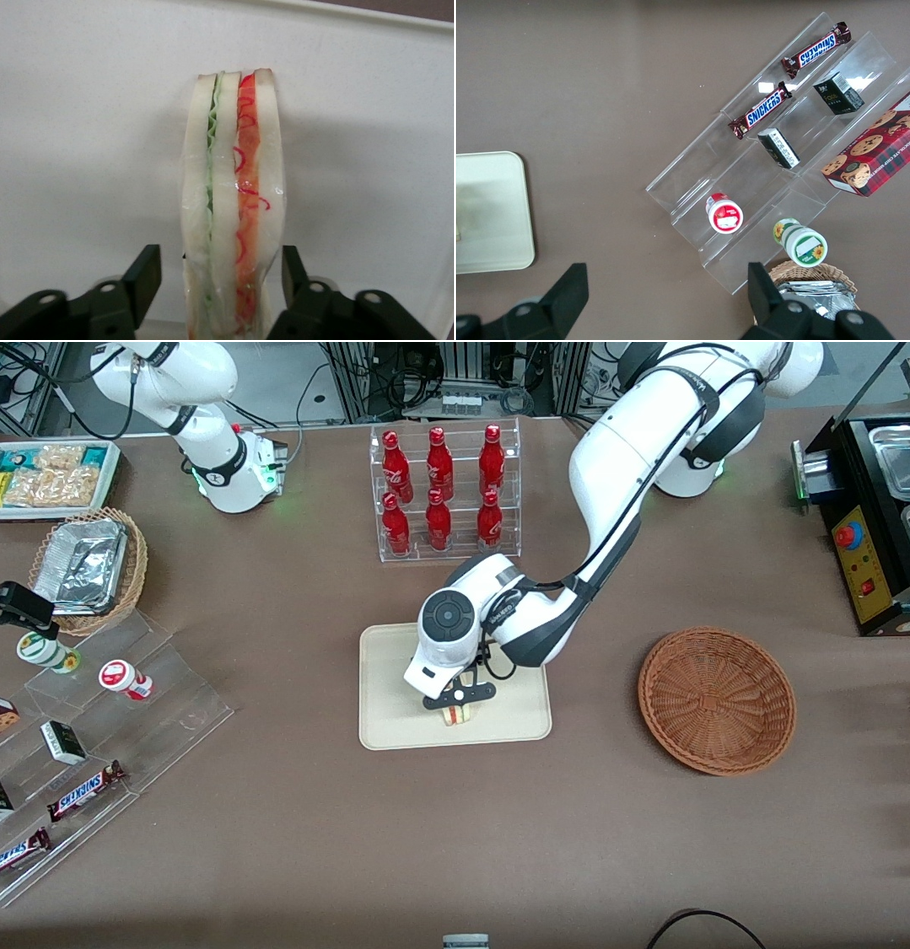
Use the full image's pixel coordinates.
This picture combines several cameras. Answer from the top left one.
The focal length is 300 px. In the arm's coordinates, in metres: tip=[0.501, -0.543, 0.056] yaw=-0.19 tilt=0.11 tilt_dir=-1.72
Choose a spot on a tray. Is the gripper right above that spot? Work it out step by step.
Tray: pixel (91, 128)
Spot straight below the gripper: (222, 255)
Offset right in the picture: about -0.088 m
Offset up in the picture: about 0.065 m
Picture right, in the arm's axes = (cos(yaw), sin(yaw)) = (cos(-0.19), sin(-0.19)) = (0.982, -0.189)
Picture up, in the arm's axes = (-sin(yaw), cos(yaw)) = (0.189, 0.982)
Move = offset right * picture right + offset up * picture up = -0.088 * (0.982, -0.189) + 0.065 * (0.189, 0.982) = (-0.074, 0.080) m
Target = tip + move = (0.501, -0.543) + (-0.074, 0.080) = (0.427, -0.463) m
Distance to move = sqrt((-0.074)^2 + 0.080^2) = 0.109 m
Lined up (within 0.02 m)? 0.109 >= 0.02, so no
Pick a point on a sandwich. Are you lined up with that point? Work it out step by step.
Sandwich: pixel (231, 195)
Spot straight below the gripper: (222, 255)
Offset right in the picture: about 0.007 m
Offset up in the picture: about 0.044 m
Picture right, in the arm's axes = (cos(yaw), sin(yaw)) = (cos(-0.19), sin(-0.19)) = (0.982, -0.189)
Picture up, in the arm's axes = (-sin(yaw), cos(yaw)) = (0.189, 0.982)
Move = offset right * picture right + offset up * picture up = 0.007 * (0.982, -0.189) + 0.044 * (0.189, 0.982) = (0.015, 0.042) m
Target = tip + move = (0.501, -0.543) + (0.015, 0.042) = (0.516, -0.501) m
Distance to move = sqrt(0.015^2 + 0.042^2) = 0.045 m
Lined up (within 0.02 m)? 0.045 >= 0.02, so no
